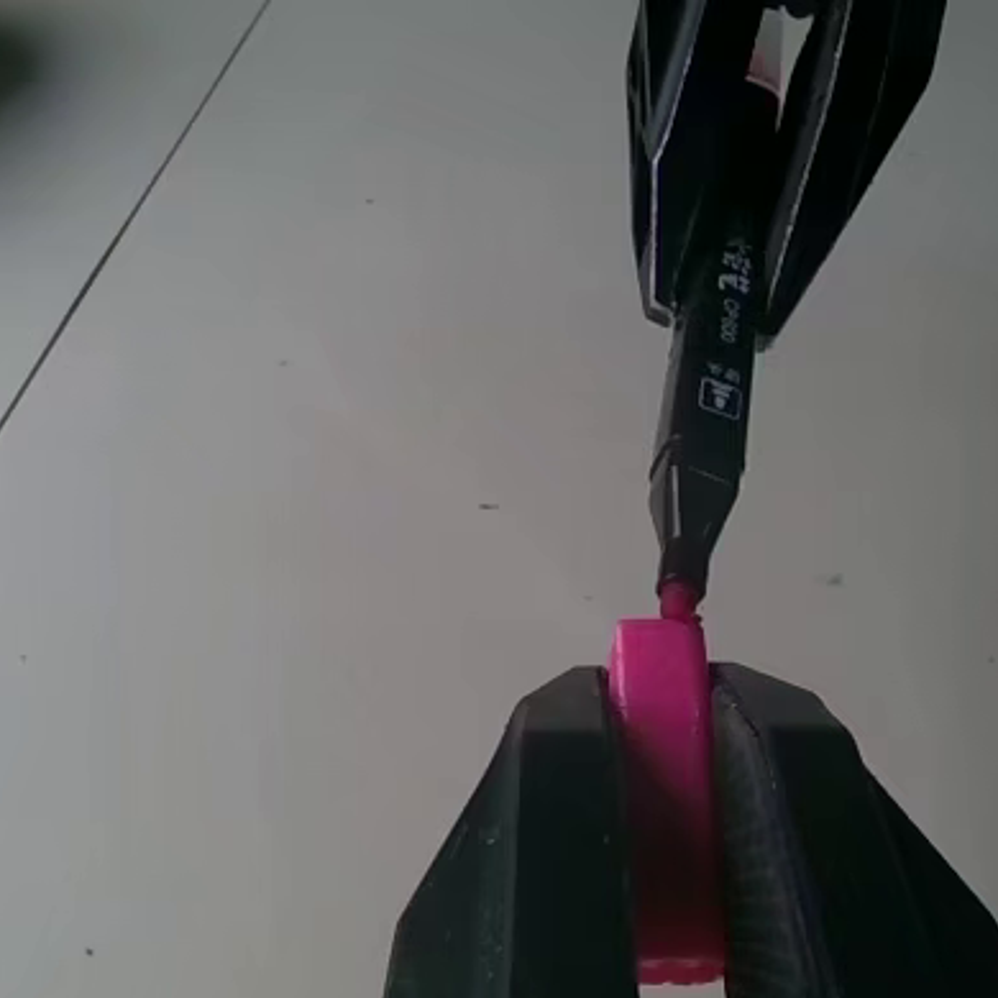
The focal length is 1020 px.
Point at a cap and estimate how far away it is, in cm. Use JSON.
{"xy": [664, 771], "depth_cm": 8.8}
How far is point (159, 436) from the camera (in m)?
0.226
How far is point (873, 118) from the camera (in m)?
0.122
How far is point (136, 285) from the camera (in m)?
0.257
